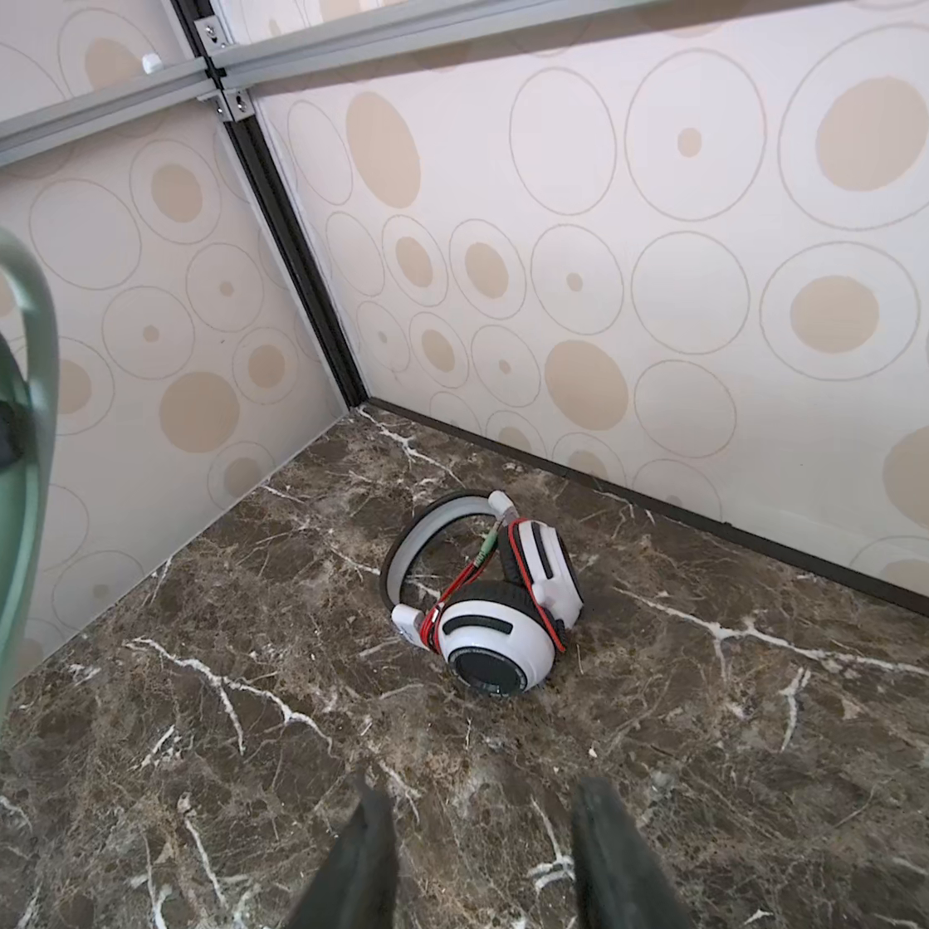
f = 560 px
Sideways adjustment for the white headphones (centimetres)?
For the fingers to line up with the white headphones, the hand should shift 1.2 cm right.
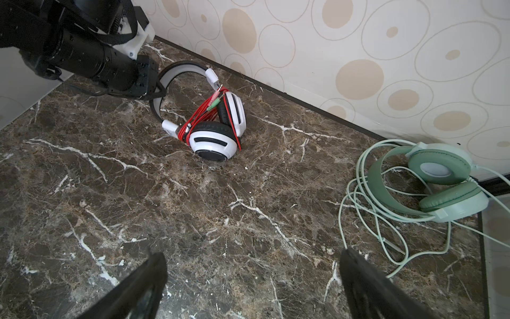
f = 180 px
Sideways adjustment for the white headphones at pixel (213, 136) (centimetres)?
For the fingers to line up with the white headphones at pixel (213, 136), the hand should shift 7.4 cm left.
